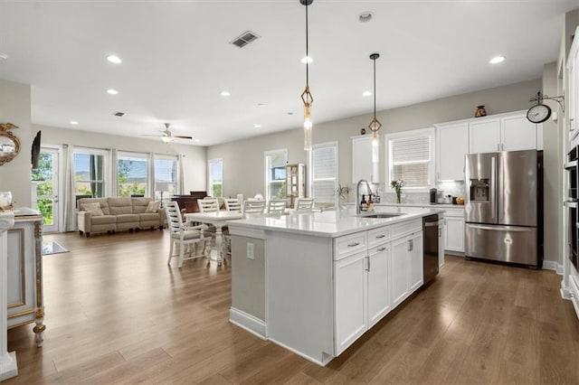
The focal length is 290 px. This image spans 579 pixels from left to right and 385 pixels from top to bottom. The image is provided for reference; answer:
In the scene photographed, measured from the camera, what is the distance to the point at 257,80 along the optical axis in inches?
182

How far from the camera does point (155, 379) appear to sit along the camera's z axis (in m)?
1.76

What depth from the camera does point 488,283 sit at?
355cm

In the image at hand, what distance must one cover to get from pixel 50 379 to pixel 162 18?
3.12 meters

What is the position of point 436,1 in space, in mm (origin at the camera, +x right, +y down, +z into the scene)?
(1364, -1775, 2695)

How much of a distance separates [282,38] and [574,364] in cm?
374

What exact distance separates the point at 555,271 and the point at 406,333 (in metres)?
3.24

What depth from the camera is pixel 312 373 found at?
5.96 ft

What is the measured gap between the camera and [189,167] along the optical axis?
1085 cm

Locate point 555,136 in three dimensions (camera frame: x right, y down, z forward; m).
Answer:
(3.77, -0.79, 4.12)

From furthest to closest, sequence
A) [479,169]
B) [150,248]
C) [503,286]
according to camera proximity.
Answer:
[150,248] > [479,169] > [503,286]

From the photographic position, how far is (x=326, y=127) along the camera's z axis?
24.4 ft

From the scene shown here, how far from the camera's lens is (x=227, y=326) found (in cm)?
245

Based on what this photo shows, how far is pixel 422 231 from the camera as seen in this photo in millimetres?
3238

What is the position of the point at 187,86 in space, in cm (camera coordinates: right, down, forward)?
(-170, -178, 486)

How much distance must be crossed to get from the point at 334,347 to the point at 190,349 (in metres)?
1.04

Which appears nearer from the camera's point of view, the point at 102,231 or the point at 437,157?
the point at 437,157

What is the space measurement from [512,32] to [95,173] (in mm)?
10134

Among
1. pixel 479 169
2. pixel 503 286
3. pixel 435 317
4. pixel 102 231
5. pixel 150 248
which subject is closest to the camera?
pixel 435 317

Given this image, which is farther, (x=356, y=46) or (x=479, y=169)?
(x=479, y=169)

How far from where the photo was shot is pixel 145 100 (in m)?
5.61

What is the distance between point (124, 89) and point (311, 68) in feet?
10.7

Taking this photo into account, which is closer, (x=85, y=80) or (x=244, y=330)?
(x=244, y=330)
